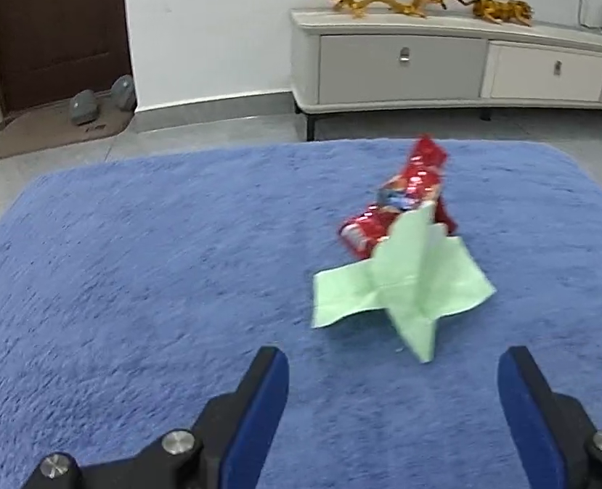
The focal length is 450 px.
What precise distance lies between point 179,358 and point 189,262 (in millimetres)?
81

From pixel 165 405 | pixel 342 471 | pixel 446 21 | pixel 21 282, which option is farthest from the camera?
pixel 446 21

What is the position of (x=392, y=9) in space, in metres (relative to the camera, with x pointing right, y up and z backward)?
(0.288, 0.829, -1.386)

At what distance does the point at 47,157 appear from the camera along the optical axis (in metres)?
1.552

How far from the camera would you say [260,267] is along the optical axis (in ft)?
0.974

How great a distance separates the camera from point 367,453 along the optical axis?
19.2 cm

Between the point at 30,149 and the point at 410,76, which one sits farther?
the point at 30,149

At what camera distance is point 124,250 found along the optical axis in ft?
1.047

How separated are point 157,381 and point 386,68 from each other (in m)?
1.313

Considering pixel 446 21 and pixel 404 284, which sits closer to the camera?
pixel 404 284

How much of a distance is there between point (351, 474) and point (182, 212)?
0.792ft

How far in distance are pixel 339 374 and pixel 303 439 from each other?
42 mm

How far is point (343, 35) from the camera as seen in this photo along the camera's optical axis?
1.232 meters

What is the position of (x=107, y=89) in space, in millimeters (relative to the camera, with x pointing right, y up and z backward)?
(-1019, 764, -2034)

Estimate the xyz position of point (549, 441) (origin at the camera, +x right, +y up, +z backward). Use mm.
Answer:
(47, -39, -71)

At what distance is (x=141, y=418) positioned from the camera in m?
0.212

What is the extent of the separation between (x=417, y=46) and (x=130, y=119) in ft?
3.845

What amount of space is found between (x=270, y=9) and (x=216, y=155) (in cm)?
124.6

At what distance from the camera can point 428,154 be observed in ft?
0.842

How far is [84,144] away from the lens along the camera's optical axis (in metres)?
1.606

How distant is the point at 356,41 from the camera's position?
125.0 centimetres

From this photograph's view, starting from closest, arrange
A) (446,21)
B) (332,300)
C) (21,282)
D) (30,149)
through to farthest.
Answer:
(332,300) < (21,282) < (446,21) < (30,149)

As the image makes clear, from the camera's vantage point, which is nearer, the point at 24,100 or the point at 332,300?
the point at 332,300
